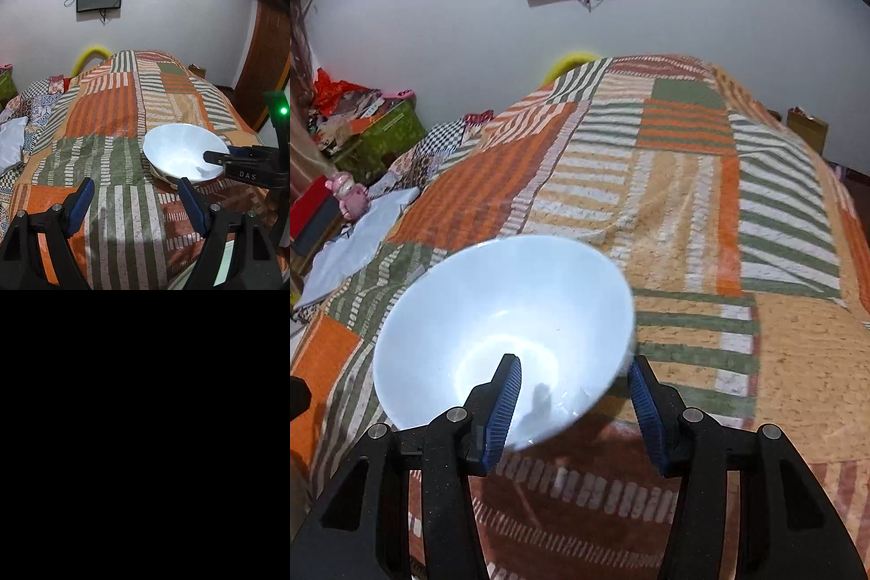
Query: In this picture, how far from the camera is the yellow curved tube at 90,51?
Result: 104.0 centimetres
Query: In this picture, how far from the camera is the patchwork bedspread at 114,116?
Result: 29.9 centimetres
Query: In this picture, how far from the camera is point 168,41?
Result: 117.2 centimetres
